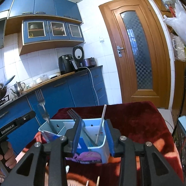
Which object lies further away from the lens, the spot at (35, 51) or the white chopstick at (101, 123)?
spot at (35, 51)

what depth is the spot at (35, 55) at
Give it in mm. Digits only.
1006

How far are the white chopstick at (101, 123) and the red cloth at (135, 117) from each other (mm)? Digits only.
204

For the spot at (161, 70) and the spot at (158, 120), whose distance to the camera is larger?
spot at (161, 70)

